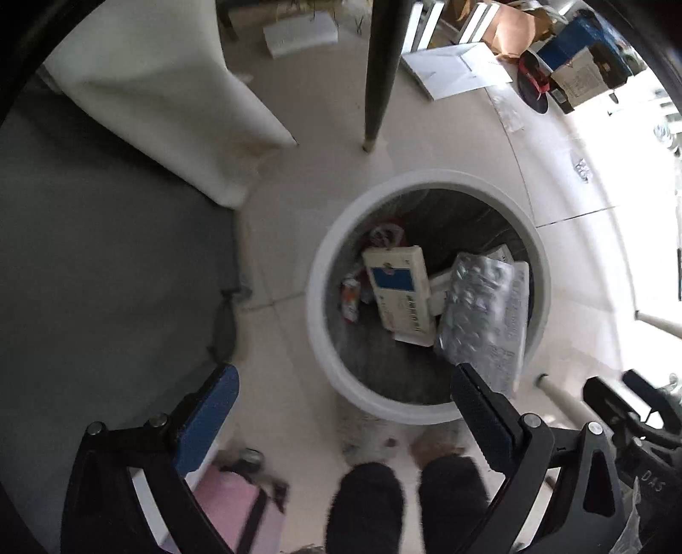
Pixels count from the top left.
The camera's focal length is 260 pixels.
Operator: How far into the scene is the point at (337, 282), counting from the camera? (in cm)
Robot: about 27.6 cm
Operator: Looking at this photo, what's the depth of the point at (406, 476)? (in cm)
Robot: about 56.8 cm
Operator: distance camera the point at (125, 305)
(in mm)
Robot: about 212 mm
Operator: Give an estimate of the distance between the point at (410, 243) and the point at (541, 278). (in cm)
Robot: about 19.0 cm
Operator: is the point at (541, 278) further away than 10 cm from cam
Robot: yes
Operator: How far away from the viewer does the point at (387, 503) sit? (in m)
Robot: about 0.351 m
